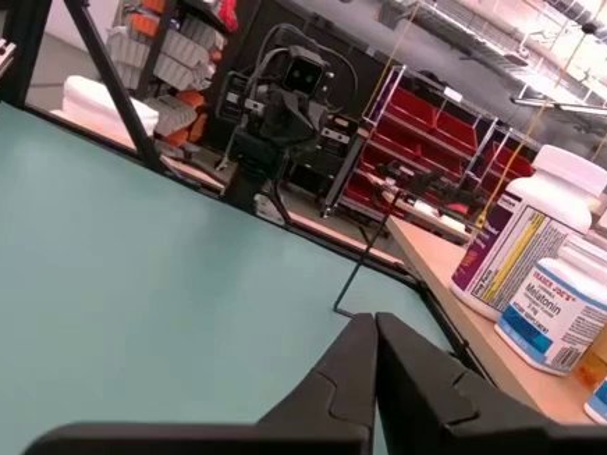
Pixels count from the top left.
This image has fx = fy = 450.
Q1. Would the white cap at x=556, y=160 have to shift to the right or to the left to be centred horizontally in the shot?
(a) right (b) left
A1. b

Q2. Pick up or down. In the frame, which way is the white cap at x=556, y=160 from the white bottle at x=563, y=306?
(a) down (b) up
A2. b

